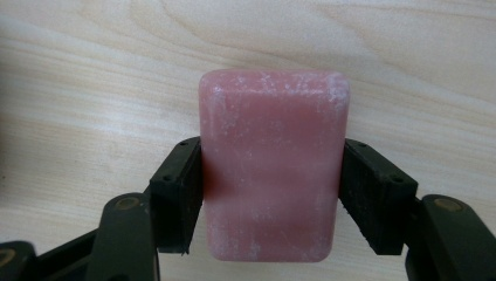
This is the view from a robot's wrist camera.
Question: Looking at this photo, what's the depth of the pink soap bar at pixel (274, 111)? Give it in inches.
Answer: Around 2.9 in.

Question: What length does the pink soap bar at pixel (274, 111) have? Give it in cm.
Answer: I make the pink soap bar at pixel (274, 111) about 6.3 cm.

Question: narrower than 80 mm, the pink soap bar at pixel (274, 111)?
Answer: yes

